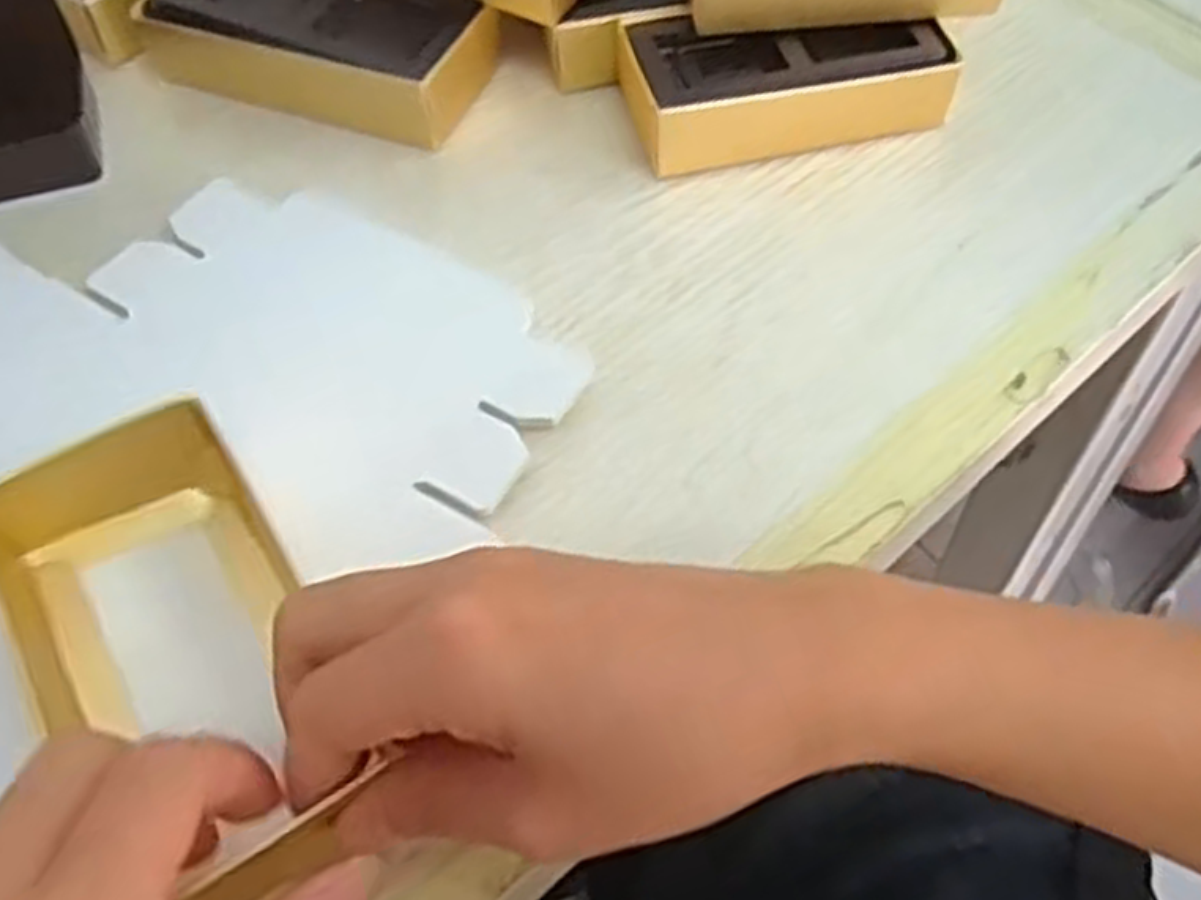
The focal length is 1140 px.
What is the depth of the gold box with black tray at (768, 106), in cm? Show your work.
Edge pixels: (626, 106), (952, 44)
True size ≈ 12.3 cm
Size in pixels = √((952 - 626)² + (106 - 44)²) = 332 px
Depth = focal length × true size / size in pixels = 1140 × 12.3 / 332 = 42.2 cm
